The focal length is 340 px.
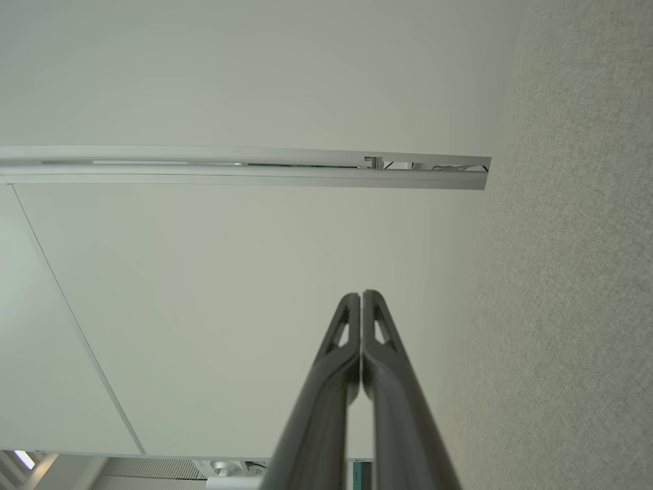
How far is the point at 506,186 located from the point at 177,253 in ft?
2.17

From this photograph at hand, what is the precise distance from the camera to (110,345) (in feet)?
2.97

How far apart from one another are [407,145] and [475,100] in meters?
0.14

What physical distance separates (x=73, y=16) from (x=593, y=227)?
0.78 metres

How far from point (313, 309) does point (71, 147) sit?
0.57 metres

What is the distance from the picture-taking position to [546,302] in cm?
22.6

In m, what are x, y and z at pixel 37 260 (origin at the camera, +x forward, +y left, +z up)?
(0.791, 0.647, -0.034)

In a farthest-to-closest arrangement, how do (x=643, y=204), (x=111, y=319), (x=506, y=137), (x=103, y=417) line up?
(x=103, y=417) → (x=111, y=319) → (x=506, y=137) → (x=643, y=204)

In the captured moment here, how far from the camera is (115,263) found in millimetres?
773

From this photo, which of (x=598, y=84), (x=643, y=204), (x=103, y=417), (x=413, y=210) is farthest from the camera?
(x=103, y=417)

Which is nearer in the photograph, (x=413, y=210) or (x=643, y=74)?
(x=643, y=74)

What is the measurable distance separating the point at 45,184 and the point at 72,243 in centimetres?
13.4

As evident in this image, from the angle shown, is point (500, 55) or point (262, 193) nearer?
point (500, 55)

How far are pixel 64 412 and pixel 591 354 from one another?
136.1 cm

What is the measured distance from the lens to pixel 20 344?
926 mm

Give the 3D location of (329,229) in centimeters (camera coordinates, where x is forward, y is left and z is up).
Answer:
(69.4, -0.6, 3.1)

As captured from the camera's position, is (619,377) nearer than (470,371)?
Yes

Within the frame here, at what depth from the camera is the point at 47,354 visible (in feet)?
3.07

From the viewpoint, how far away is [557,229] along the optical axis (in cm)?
21.8

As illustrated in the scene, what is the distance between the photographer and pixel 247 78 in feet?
1.91

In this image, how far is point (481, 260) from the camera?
0.36m

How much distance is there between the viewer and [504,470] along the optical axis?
0.927 ft

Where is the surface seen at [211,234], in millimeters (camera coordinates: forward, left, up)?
(719, 238, 22)
